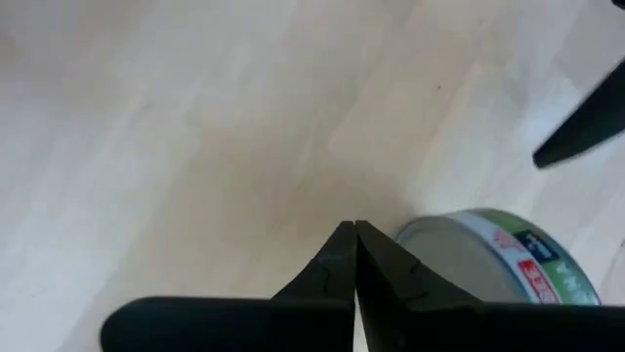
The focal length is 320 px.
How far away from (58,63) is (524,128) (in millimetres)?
237

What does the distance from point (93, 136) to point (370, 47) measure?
125 millimetres

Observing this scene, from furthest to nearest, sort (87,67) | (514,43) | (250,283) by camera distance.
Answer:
(514,43) > (250,283) > (87,67)

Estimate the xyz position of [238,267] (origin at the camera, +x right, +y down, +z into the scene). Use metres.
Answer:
(-0.034, 0.039, 0.139)

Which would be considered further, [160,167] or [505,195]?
[505,195]

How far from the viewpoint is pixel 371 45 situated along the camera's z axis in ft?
0.50

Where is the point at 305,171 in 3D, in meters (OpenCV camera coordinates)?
(-0.005, -0.003, 0.147)

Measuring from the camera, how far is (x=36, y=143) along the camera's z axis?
0.362 ft

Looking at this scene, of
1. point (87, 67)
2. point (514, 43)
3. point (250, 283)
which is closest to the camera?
point (87, 67)

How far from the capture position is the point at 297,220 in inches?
5.80

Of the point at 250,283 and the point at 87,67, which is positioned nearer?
the point at 87,67

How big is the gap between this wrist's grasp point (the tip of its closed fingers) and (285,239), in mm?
44

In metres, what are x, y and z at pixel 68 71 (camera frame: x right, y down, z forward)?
(-0.088, -0.038, 0.112)

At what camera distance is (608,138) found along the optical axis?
10.9 cm

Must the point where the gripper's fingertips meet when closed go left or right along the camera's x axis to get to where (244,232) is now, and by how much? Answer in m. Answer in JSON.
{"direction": "left", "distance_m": 0.041}

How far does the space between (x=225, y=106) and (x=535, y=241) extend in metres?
0.13

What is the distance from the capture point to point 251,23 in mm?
133

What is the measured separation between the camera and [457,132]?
176 mm

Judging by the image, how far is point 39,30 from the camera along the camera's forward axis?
0.11m

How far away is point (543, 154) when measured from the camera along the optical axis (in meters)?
0.12

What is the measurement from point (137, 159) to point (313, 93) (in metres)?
0.08

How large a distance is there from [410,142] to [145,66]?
12.6 cm

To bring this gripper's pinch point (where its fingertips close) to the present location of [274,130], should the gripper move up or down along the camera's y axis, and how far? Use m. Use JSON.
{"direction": "up", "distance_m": 0.041}

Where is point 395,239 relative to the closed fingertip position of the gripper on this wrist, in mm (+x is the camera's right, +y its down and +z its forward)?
(32, 12, 56)

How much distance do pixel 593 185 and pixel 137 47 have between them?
0.29 m

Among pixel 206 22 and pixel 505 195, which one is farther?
pixel 505 195

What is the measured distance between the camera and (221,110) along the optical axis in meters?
0.13
